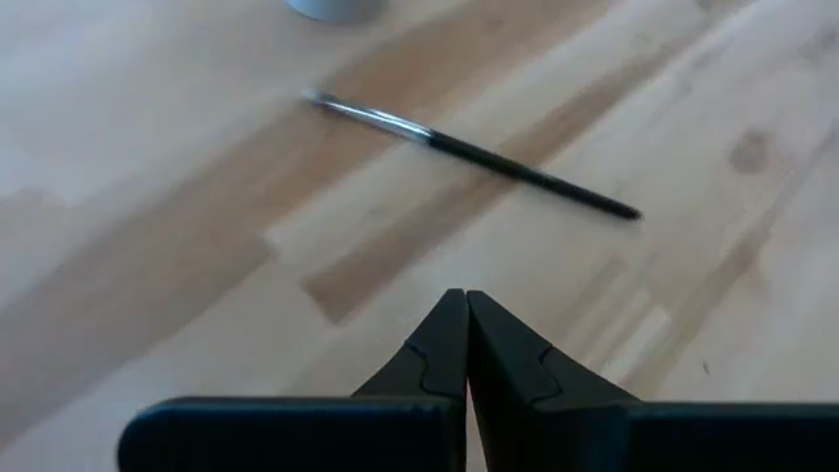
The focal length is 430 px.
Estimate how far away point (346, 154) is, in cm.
17.1
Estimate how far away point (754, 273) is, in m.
0.206
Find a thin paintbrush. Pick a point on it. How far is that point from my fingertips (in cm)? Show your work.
Where the fingertips would meet: at (461, 313), depth ≈ 11.0 cm
Thin paintbrush: at (414, 131), depth ≈ 18.0 cm
Ahead = object depth - fingertip depth = 18.0 - 11.0 = 7.0 cm
Right of the fingertips ≈ -1.3 cm
Down from the fingertips ≈ -6.5 cm
Straight-line distance = sqrt(ahead^2 + right^2 + down^2) = sqrt(7.0^2 + (-1.3)^2 + (-6.5)^2) = 9.6 cm
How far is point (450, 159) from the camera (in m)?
0.182
